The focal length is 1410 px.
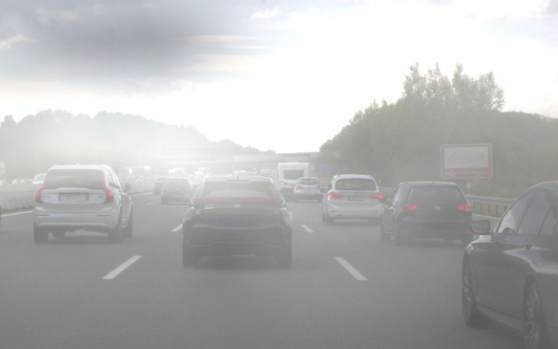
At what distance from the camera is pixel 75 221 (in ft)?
96.3

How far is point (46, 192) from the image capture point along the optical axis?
29.4m

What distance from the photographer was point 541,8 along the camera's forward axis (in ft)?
112

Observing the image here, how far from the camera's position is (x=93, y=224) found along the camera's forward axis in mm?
29332

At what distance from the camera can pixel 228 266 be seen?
21509 mm

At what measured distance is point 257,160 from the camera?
21613 millimetres

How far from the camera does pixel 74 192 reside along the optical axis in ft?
96.3

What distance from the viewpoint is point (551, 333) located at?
9.51 metres

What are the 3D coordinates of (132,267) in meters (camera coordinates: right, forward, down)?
(-2.49, 23.90, 1.58)

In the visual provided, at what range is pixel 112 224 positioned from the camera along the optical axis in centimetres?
2945
